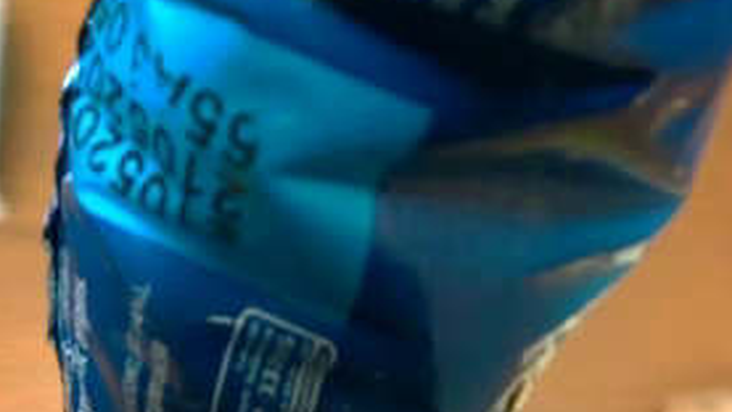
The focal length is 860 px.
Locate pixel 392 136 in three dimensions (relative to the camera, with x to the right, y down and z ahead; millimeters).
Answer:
(2, -5, 59)

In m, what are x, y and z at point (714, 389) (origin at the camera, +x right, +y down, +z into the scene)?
(0.175, 0.094, 0.455)

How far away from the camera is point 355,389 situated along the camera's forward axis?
62mm

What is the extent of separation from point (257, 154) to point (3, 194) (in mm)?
440

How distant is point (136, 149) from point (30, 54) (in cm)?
46.7

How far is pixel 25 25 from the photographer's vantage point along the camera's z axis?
1.604 ft

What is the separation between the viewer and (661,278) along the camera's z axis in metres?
0.47

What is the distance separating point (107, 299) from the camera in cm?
6.3

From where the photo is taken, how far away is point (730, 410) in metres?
0.45

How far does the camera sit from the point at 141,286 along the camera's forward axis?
6.1 centimetres

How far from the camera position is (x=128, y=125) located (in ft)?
0.20

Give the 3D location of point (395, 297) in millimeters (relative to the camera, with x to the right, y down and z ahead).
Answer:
(2, 7, 61)

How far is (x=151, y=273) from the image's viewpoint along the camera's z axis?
61mm

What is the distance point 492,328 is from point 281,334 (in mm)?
16

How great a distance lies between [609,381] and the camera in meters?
0.45

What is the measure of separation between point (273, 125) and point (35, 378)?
411 millimetres

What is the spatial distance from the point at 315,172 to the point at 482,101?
0.040 ft
